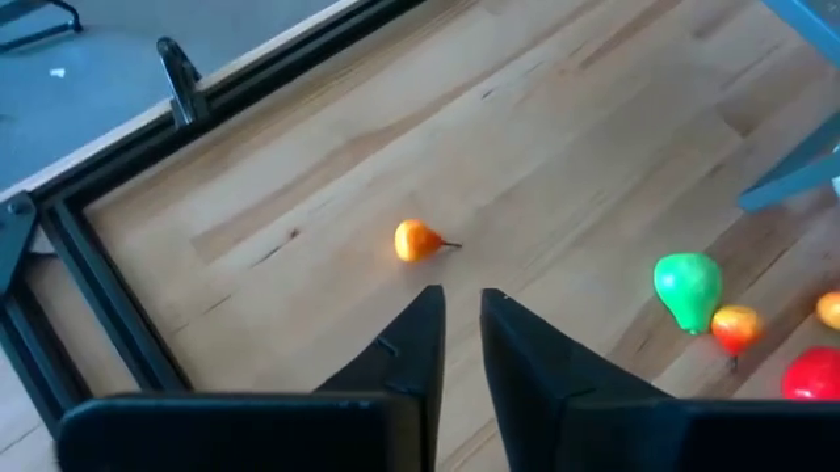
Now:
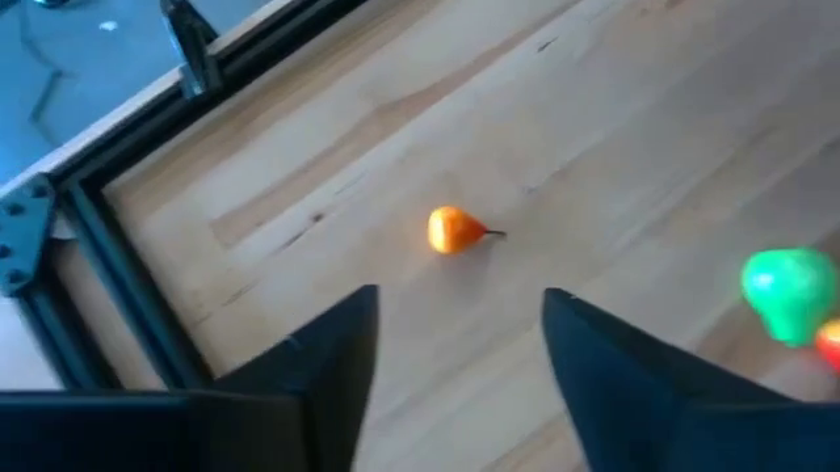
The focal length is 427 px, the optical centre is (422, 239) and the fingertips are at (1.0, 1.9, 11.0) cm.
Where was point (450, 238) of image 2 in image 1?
[413, 248]
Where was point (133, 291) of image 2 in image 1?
[112, 302]
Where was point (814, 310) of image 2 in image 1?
[708, 301]
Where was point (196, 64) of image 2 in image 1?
[185, 99]
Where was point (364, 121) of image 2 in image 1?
[335, 151]
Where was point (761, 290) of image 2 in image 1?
[667, 287]
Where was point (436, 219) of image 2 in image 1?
[402, 231]
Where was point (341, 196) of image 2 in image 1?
[316, 214]
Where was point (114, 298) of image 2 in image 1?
[95, 308]
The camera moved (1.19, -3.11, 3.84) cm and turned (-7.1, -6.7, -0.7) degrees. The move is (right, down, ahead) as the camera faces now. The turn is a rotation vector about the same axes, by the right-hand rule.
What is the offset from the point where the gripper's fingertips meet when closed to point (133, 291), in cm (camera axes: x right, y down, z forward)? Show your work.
Same point in image 1: (112, 302)
Lens distortion: small
Without the rotation = (112, 302) rotated by (7.1, 6.7, 0.7) degrees = (185, 243)
Shift in x = 185 − 133 = 52 px
Pixels from centre = 185 − 422 = -237 px
Depth = (focal length × move right − pixels from centre × move ahead) ÷ shift = (427 × 1.19 − (-237) × 3.84) ÷ 52 = (508.13 − (-910.08)) ÷ 52 = 1418.21 ÷ 52 = 27.3 cm
Right of the camera ≈ -18.7 cm
Down from the camera ≈ 3.4 cm
From the fingertips = (right, down, depth) − fingertips = (-18.7, 3.4, 27.3) − (1.0, 1.9, 11.0) = (-19.7, 1.5, 16.3) cm
Is that point where the fingertips would close? no
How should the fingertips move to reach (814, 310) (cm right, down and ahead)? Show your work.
Same point in image 1: (708, 301)
Lens distortion: small
Without the rotation = (708, 301) rotated by (7.1, 6.7, 0.7) degrees = (782, 255)
Shift in y = 255 − 310 = -55 px
Pixels from centre = 255 − 239 = 16 px
Depth = (focal length × move down − pixels from centre × move ahead) ÷ shift = (427 × (-3.11) − 16 × 3.84) ÷ (-55) = (-1327.97 − 61.44) ÷ (-55) = -1389.41 ÷ (-55) = 25.3 cm
Right of the camera ≈ 23.6 cm
Down from the camera ≈ 4.2 cm
From the fingertips = (right, down, depth) − fingertips = (23.6, 4.2, 25.3) − (1.0, 1.9, 11.0) = (22.6, 2.3, 14.3) cm
Is that point where the fingertips would close? no
